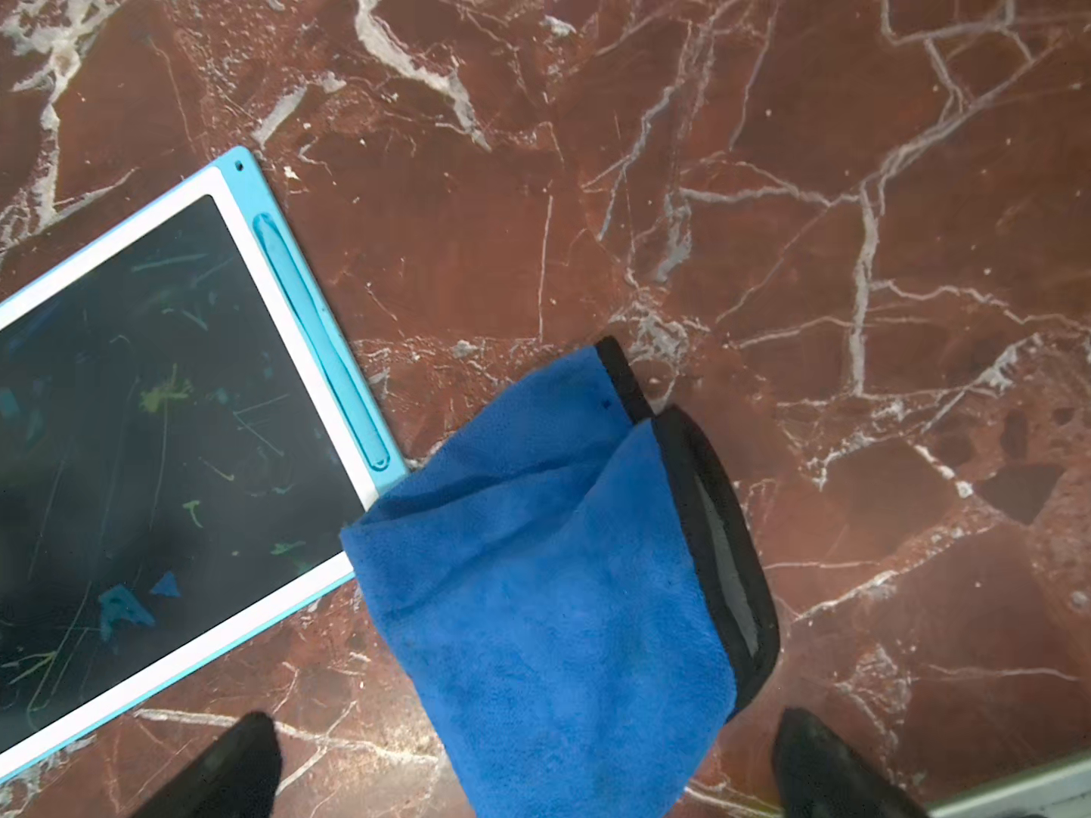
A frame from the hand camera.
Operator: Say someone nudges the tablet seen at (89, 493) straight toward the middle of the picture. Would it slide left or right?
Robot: right
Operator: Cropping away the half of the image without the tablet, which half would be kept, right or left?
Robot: left
